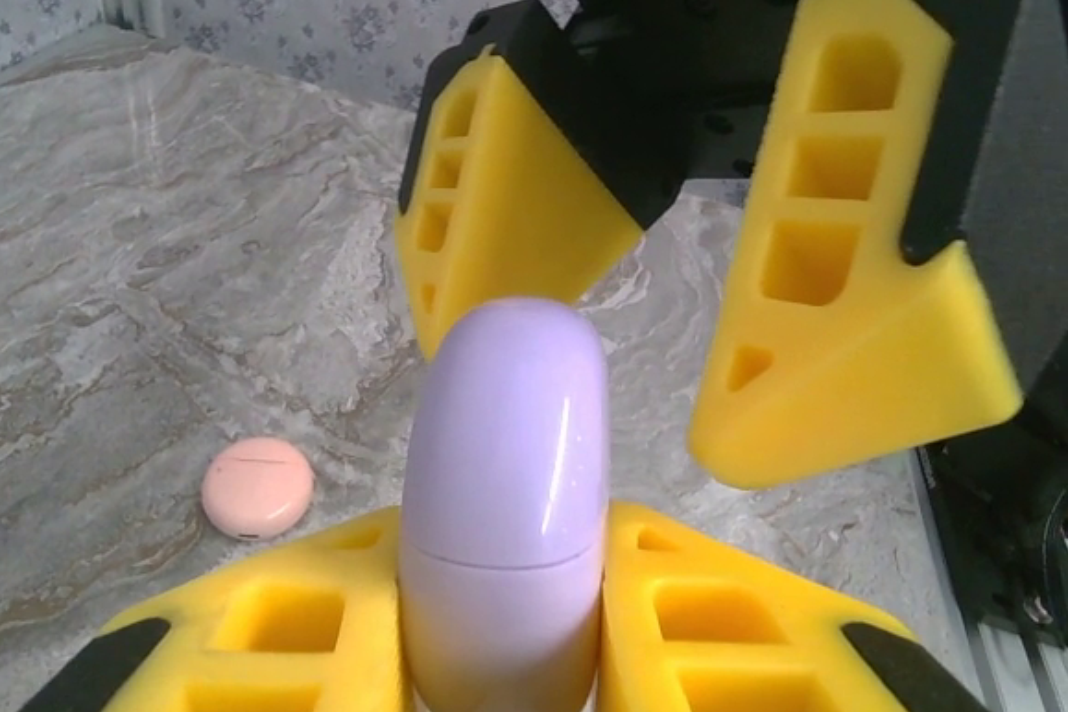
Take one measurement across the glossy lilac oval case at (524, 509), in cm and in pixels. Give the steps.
Physical size ≈ 1.9 cm
Endpoints: (403, 509), (605, 509)
Size in pixels = 605 − 403 = 202 px
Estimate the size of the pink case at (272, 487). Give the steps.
Physical size ≈ 5.0 cm
Endpoints: (201, 487), (314, 487)
Size in pixels = 314 − 201 = 113 px
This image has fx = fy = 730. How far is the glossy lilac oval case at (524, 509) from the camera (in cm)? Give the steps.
Depth = focal length × physical size ÷ size in pixels = 730 × 1.9 ÷ 202 = 6.9 cm
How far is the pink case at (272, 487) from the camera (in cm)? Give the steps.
Depth = focal length × physical size ÷ size in pixels = 730 × 5.0 ÷ 113 = 32.3 cm
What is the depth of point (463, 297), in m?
0.139
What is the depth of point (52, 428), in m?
0.352
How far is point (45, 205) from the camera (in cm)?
47.3
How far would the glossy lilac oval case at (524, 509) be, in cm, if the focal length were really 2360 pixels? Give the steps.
Depth = focal length × physical size ÷ size in pixels = 2360 × 1.9 ÷ 202 = 22.2 cm
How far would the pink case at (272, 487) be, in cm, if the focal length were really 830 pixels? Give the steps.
Depth = focal length × physical size ÷ size in pixels = 830 × 5.0 ÷ 113 = 36.7 cm
